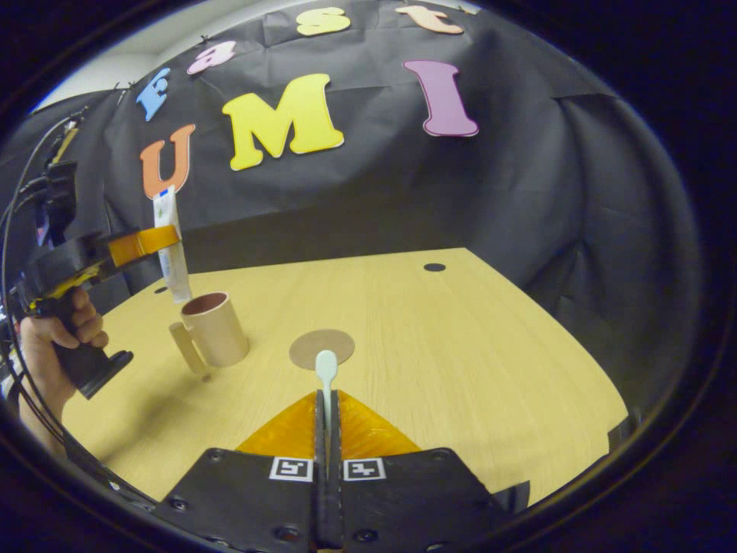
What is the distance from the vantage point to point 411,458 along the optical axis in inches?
2.56

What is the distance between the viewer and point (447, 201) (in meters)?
0.65

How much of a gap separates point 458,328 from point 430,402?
16.1 cm

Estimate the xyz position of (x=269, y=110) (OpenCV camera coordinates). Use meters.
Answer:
(-0.280, -0.601, 0.562)

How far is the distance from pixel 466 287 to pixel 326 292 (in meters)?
0.30

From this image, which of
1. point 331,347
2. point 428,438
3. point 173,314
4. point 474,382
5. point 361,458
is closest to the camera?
point 361,458

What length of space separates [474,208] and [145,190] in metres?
1.28

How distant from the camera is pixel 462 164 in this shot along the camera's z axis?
58.9 centimetres

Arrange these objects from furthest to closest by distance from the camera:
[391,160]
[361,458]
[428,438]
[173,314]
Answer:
[391,160], [173,314], [428,438], [361,458]

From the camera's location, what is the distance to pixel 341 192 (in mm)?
658

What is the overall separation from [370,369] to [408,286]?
264 mm

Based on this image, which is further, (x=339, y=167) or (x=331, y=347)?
(x=339, y=167)

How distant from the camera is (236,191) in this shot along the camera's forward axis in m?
0.67

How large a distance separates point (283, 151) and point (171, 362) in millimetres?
682

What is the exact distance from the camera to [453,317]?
393mm

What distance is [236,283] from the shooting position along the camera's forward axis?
65.0 cm

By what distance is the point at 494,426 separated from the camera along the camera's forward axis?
0.598ft

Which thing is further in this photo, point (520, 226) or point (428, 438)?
point (520, 226)

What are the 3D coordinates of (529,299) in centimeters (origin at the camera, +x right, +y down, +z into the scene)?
(31.9, 4.8, 40.6)

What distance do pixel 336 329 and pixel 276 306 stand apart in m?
0.17

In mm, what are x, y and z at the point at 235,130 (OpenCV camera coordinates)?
(-414, -563, 590)

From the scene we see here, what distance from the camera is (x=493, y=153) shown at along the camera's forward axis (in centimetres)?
55.4

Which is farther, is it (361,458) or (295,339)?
(295,339)
